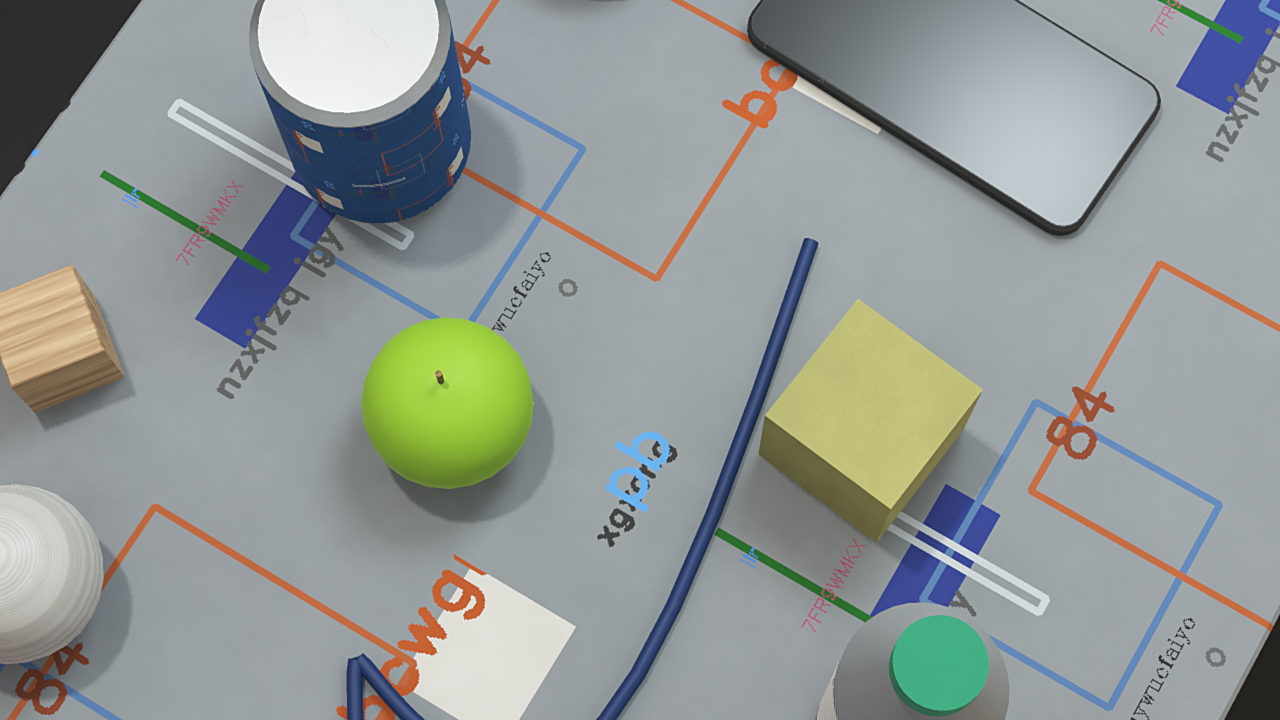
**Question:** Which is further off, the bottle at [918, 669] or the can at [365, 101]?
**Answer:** The can

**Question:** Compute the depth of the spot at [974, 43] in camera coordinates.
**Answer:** Around 0.970 m

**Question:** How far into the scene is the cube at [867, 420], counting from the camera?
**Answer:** Around 0.873 m

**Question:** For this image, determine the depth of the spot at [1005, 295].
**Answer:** Around 0.948 m

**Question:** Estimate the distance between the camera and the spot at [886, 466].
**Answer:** Around 0.868 m

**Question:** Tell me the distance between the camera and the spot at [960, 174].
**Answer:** Around 0.958 m

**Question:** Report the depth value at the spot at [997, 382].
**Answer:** Around 0.937 m

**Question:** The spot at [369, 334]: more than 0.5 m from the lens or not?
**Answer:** Yes

